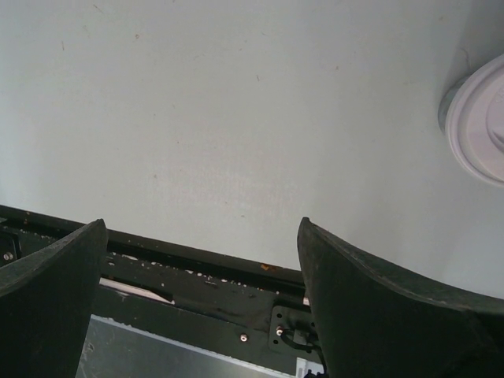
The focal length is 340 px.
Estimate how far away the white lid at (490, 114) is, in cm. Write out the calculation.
True span ≈ 7.5 cm
Opposite edges: (490, 62), (490, 182)
Span in pixels = 182 - 62 = 120 px
Distance = focal length · true span / span in pixels = 340 · 7.5 / 120 = 21.2 cm
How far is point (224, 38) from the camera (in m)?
0.34
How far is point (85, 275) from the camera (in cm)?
12.2
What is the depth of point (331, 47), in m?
0.32
